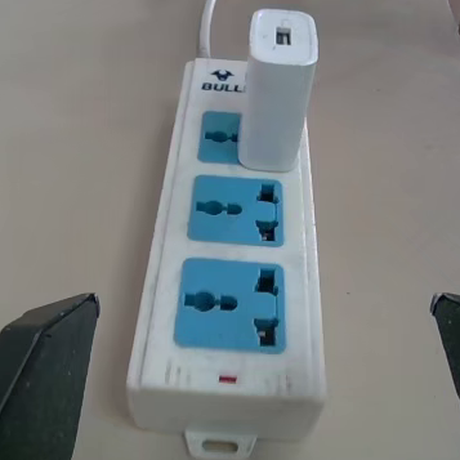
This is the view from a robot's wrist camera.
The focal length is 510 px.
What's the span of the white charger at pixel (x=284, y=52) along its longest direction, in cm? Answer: 5.6cm.
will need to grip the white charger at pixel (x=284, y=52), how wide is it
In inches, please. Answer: 0.8in.
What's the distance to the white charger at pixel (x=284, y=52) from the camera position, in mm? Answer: 165mm.
